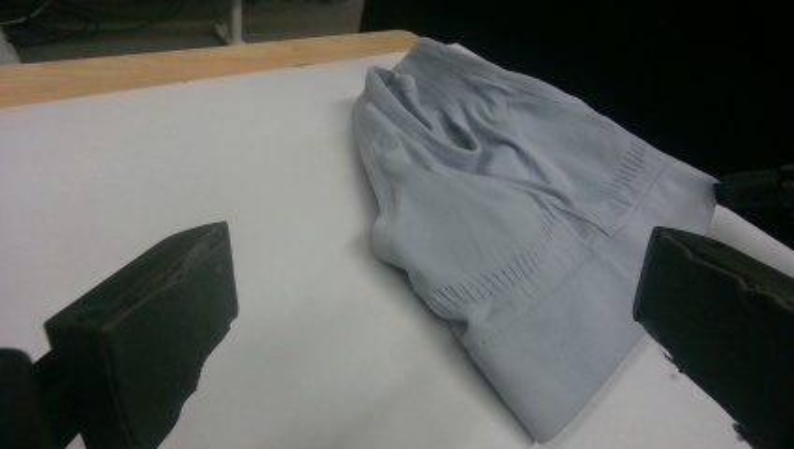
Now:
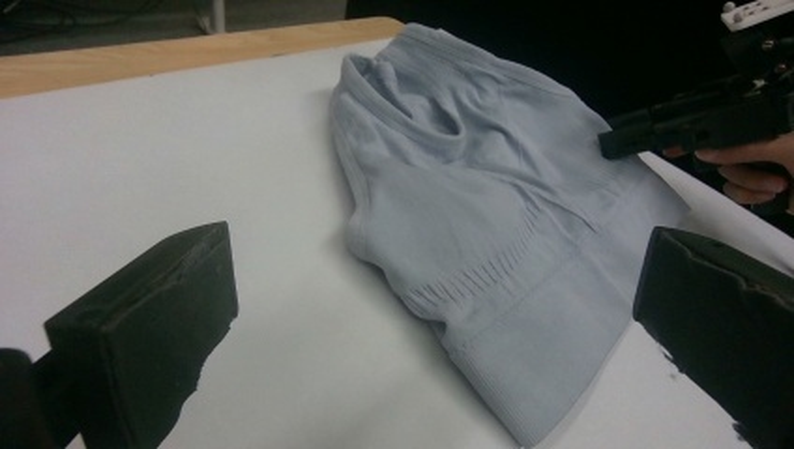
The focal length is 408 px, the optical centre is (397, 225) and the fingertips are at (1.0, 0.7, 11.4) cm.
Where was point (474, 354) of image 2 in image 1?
[494, 352]
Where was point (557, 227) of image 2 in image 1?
[571, 233]
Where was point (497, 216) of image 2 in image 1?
[514, 223]
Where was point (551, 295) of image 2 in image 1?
[569, 297]
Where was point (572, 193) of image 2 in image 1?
[584, 202]
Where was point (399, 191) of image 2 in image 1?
[422, 197]
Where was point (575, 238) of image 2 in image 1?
[591, 243]
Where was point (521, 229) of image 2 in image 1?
[539, 233]
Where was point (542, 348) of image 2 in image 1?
[557, 349]
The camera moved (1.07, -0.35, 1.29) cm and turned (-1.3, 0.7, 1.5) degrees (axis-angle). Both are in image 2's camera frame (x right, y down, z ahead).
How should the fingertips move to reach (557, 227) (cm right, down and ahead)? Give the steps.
In image 1: (571, 233)
Lens distortion: small
Corrected for the turn = (571, 233) rotated by (1.3, -0.7, -1.5) degrees = (565, 219)
Shift in x = 565 - 557 = 8 px, too small to triangulate
Estimated depth ≈ 30.3 cm
Right of the camera = (x - centre x) × depth / focal length = (557 - 397) × 30.3 / 408 = 11.9 cm
Down from the camera = (y - centre y) × depth / focal length = (227 - 225) × 30.3 / 408 = 0.1 cm
From the fingertips = (right, down, depth) - fingertips = (11.9, 0.1, 30.3) - (1.0, 0.7, 11.4) = (10.9, -0.6, 18.9) cm
Between the fingers? no
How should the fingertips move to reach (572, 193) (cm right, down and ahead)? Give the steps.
In image 1: (584, 202)
Lens distortion: small
Corrected for the turn = (584, 202) rotated by (1.3, -0.7, -1.5) degrees = (578, 188)
Shift in x = 578 - 572 = 6 px, too small to triangulate
Estimated depth ≈ 33.3 cm
Right of the camera = (x - centre x) × depth / focal length = (572 - 397) × 33.3 / 408 = 14.3 cm
Down from the camera = (y - centre y) × depth / focal length = (193 - 225) × 33.3 / 408 = -2.6 cm
From the fingertips = (right, down, depth) - fingertips = (14.3, -2.6, 33.3) - (1.0, 0.7, 11.4) = (13.3, -3.3, 21.9) cm
Between the fingers? no
